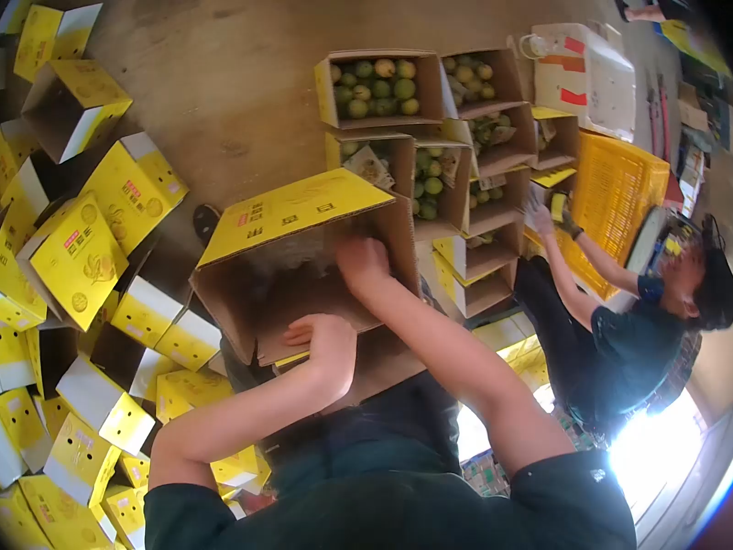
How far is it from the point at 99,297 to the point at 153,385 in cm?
35.5

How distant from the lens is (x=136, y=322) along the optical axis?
2.150 ft

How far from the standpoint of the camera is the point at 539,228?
807 millimetres

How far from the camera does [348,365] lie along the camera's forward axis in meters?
0.33

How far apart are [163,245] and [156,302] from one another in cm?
19.7

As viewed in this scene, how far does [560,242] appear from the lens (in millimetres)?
1037

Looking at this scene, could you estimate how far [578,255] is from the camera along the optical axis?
3.174ft

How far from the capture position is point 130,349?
0.73 meters

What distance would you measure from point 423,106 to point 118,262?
979mm

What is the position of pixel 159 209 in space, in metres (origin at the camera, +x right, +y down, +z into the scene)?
(-0.555, -0.177, 0.590)

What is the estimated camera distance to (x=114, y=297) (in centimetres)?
66.4

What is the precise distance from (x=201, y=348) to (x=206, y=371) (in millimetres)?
172

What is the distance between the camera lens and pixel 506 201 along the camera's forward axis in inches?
36.42

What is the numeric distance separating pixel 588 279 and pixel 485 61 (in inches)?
36.87

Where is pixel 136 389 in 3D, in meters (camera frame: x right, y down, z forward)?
(-0.717, 0.371, 0.606)

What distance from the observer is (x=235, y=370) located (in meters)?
0.51

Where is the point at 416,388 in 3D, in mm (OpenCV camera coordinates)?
(103, 230, 531)

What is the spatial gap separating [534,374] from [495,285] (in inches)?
33.94
